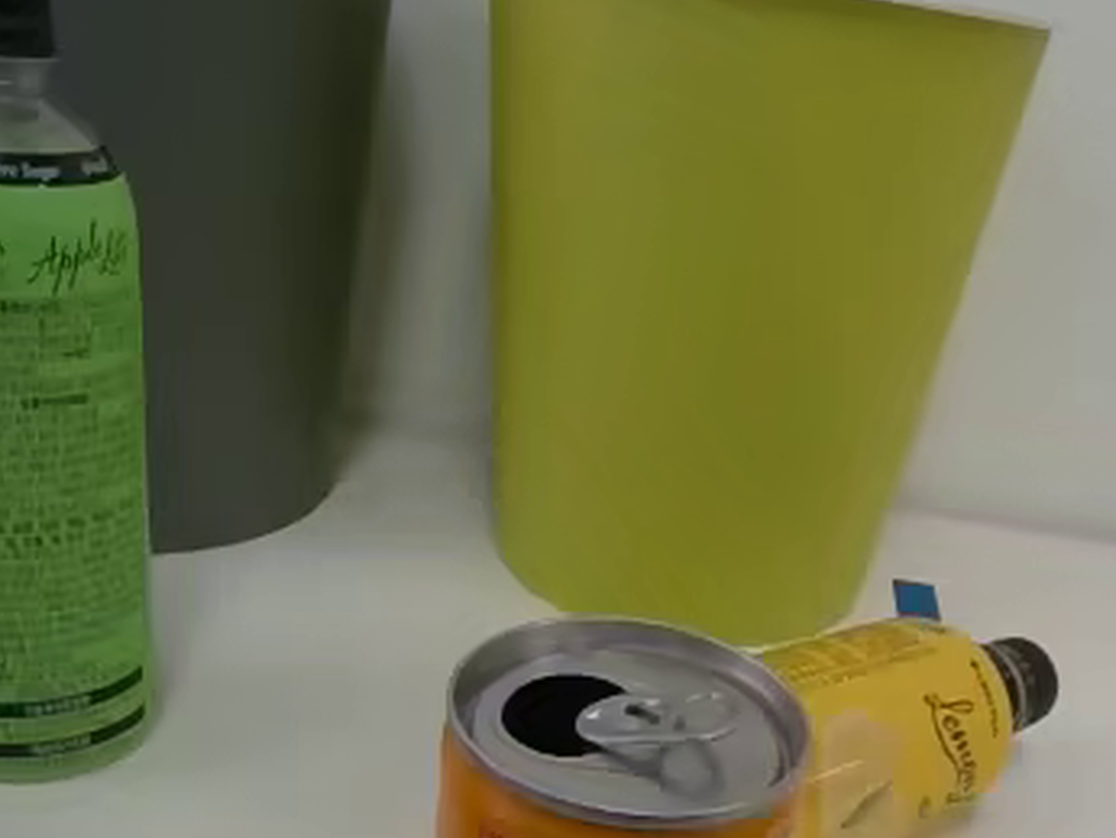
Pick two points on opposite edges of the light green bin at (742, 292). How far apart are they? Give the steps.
Actual span ~ 16.7 cm
Edges: (488, 261), (943, 346)
Span in pixels = sqrt((943 - 488)**2 + (346 - 261)**2) = 463 px
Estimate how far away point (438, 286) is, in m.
0.590
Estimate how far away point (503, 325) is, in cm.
46.6
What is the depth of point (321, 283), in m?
0.478
